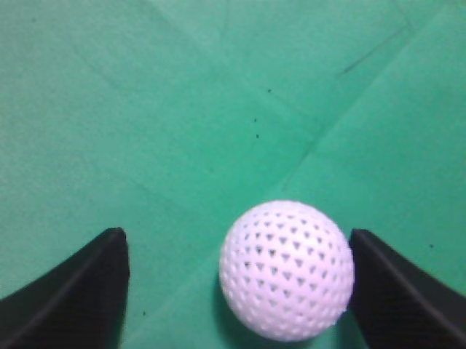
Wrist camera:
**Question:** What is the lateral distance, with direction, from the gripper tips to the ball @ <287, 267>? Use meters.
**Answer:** Right: 0.012 m

